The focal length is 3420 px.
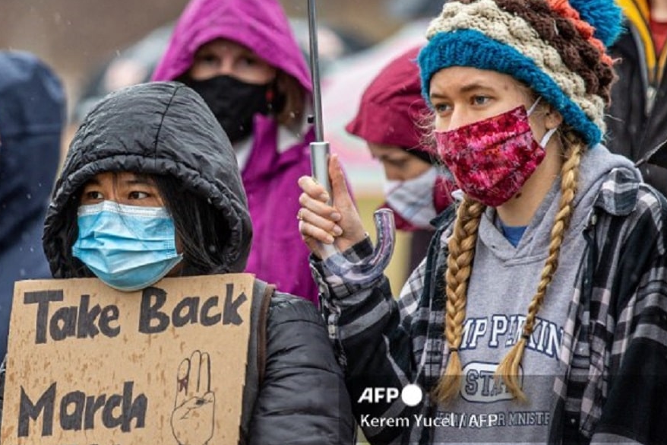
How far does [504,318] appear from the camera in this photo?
810 centimetres

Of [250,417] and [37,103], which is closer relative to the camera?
[250,417]

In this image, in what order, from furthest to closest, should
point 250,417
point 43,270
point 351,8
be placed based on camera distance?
point 351,8 > point 43,270 > point 250,417

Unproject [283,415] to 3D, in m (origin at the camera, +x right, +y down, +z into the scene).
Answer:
(-0.11, 0.42, 7.49)

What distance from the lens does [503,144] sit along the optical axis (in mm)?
8171

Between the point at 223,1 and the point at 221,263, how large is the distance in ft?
11.7

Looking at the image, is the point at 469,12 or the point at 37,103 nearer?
the point at 469,12

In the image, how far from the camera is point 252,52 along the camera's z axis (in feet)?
37.2

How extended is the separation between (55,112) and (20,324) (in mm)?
4100

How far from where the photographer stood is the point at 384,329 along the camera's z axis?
27.1ft

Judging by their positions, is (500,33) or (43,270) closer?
(500,33)

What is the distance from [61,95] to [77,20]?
11.1ft

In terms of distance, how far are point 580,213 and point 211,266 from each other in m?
0.88

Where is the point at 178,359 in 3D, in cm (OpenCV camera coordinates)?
(-35, 31, 768)

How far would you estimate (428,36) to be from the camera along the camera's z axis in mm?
8445

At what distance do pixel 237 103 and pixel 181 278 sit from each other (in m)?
3.45

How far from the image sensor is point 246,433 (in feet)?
24.8

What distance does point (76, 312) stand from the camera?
786cm

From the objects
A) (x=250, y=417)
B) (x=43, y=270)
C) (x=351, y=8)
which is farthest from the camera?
(x=351, y=8)

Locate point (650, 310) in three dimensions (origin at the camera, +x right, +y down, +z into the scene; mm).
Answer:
(706, 196, 7625)

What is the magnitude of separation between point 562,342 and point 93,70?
7790 mm

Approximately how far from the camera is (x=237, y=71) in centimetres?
1138

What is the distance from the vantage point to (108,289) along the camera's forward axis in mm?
7884
